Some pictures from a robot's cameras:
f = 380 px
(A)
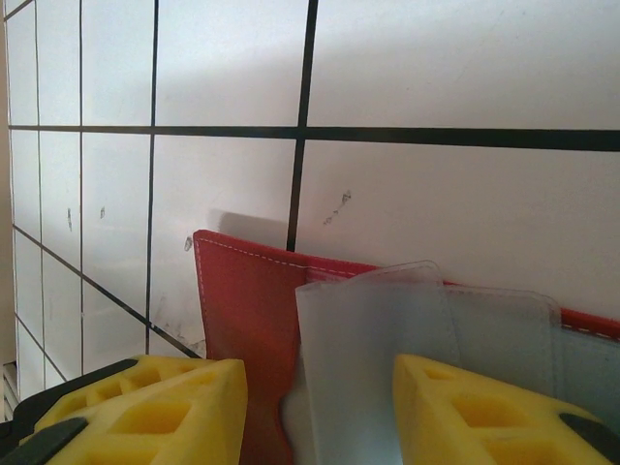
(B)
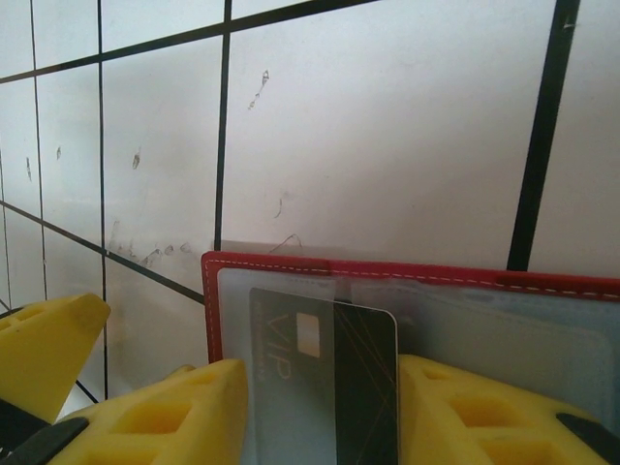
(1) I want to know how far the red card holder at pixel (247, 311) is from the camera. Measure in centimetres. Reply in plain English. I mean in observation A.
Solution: Seen from the camera, the red card holder at pixel (247, 311) lies at a depth of 14.4 centimeters.
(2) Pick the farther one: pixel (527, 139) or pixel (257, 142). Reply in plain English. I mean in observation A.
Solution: Measured from the camera, the farther of pixel (527, 139) and pixel (257, 142) is pixel (257, 142).
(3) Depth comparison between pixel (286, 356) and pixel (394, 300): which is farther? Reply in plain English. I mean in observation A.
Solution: Of pixel (286, 356) and pixel (394, 300), the more remote from the camera is pixel (286, 356).
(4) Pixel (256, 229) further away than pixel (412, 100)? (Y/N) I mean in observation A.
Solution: Y
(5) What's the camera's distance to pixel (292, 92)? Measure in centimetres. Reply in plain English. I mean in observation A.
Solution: From the lens, pixel (292, 92) is about 12.4 centimeters away.
